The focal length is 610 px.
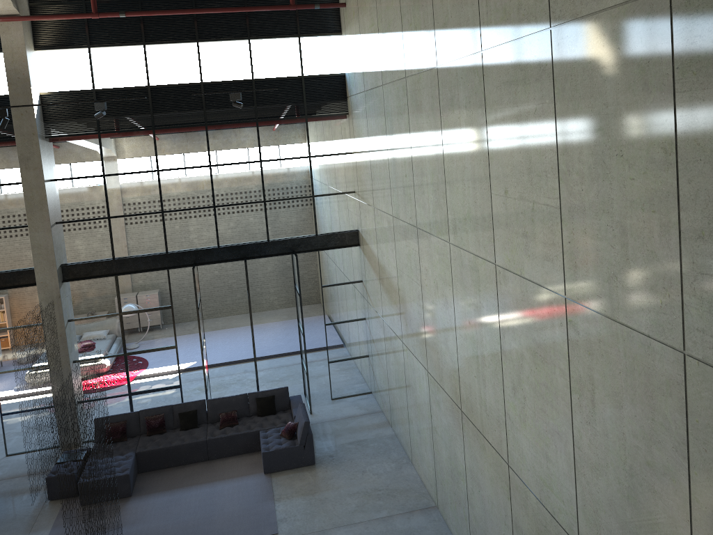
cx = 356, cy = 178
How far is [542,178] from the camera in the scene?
5444 millimetres

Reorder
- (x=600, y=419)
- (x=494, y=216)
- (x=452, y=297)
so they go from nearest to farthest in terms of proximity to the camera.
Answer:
(x=600, y=419) < (x=494, y=216) < (x=452, y=297)

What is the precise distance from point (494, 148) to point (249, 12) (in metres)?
8.34

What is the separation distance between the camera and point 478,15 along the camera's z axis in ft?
21.1

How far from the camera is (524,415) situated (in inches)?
247

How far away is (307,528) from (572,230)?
23.7 ft

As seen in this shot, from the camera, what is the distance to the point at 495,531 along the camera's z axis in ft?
24.3

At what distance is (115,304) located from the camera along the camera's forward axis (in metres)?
12.9

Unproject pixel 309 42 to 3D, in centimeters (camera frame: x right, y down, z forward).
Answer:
(-103, -298, 1341)

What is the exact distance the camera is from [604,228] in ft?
15.1

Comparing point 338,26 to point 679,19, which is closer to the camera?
point 679,19

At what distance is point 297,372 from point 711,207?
537 inches

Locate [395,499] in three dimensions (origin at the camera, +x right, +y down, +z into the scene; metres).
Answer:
(0.64, 5.31, 10.09)

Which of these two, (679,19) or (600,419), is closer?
(679,19)

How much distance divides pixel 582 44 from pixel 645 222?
4.71 ft

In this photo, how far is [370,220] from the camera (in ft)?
41.3

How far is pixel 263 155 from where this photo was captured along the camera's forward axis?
13.4 meters

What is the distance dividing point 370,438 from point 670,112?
10.2 m

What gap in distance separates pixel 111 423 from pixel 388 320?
230 inches

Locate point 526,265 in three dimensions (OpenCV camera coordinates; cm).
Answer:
(165, 85, 591)

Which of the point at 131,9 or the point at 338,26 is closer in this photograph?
the point at 131,9

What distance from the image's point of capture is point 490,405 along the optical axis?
23.5 feet

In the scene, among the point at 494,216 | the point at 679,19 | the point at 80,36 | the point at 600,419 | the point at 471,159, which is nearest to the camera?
the point at 679,19
